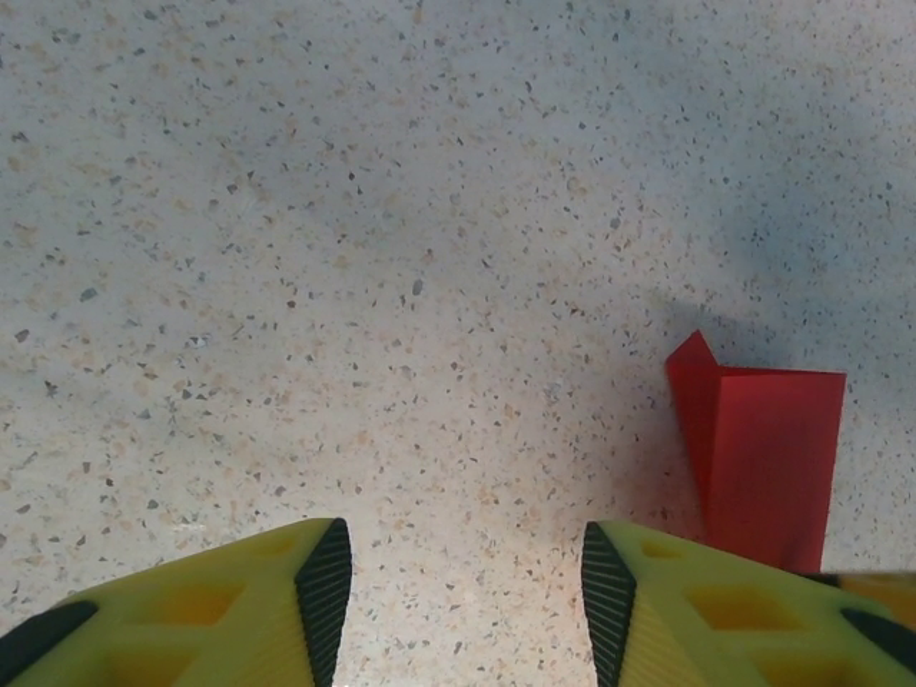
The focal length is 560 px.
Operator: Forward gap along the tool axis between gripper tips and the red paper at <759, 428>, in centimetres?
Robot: 10.9 cm.
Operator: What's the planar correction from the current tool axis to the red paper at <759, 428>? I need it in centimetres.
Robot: 11.3 cm to the right, then 5.3 cm down.
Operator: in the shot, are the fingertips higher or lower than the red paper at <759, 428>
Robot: Lower.
